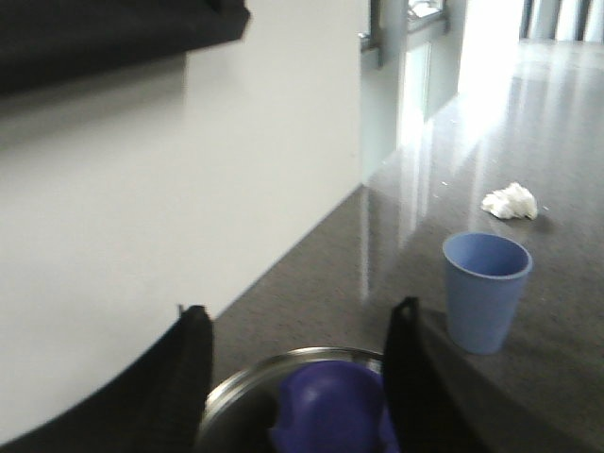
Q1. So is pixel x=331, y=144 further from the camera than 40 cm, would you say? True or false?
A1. true

